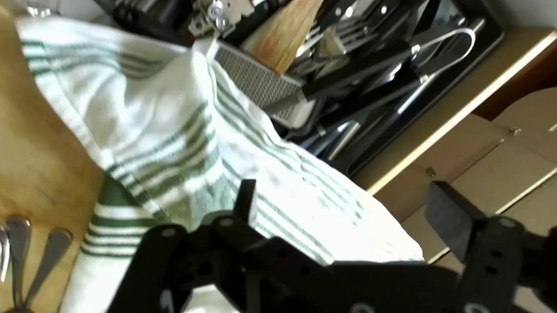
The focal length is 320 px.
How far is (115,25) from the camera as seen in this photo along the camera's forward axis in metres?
0.389

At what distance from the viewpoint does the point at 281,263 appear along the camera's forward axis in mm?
87

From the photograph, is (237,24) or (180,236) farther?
(237,24)

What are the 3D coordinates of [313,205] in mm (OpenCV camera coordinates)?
(38, 54, 366)

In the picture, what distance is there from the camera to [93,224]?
0.301m

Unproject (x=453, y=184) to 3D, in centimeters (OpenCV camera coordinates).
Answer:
(54.2, 8.5, 100.1)

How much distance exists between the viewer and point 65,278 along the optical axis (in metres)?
0.353

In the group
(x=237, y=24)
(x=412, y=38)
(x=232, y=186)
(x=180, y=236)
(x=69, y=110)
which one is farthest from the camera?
(x=237, y=24)

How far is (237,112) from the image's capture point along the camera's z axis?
0.382 metres

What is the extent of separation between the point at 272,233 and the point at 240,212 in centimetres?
21.9

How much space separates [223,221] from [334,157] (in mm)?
371

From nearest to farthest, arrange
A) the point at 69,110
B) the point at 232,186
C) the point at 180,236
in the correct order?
the point at 180,236, the point at 69,110, the point at 232,186

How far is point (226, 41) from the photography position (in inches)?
16.40

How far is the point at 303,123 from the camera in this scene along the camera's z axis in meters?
0.419

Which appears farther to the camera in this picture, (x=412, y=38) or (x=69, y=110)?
(x=412, y=38)

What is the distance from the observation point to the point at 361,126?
448 millimetres

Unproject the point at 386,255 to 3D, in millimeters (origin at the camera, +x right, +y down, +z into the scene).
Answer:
(134, 124, 404)

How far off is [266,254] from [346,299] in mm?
27

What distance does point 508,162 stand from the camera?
931mm

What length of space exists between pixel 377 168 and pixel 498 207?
0.620 m

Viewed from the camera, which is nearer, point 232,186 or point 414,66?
point 232,186

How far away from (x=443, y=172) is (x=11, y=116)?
109.7cm

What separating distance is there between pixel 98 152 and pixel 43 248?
0.163 meters
